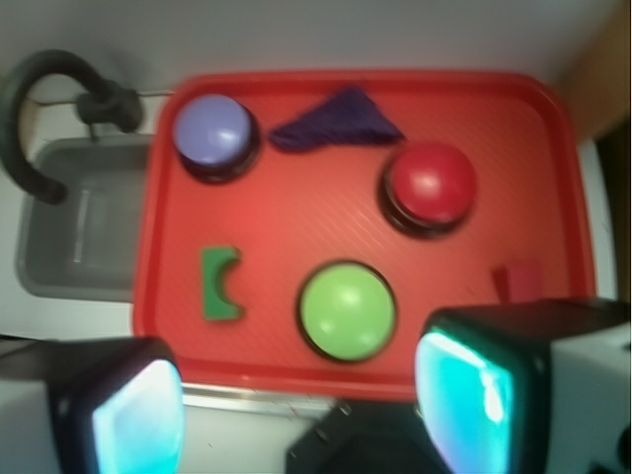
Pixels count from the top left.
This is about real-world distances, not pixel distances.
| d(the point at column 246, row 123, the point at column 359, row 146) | 11.0 cm |
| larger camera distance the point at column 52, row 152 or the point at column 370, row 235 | the point at column 52, row 152 |
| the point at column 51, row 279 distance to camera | 33.1 cm |
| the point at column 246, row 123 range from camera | 29.3 cm |
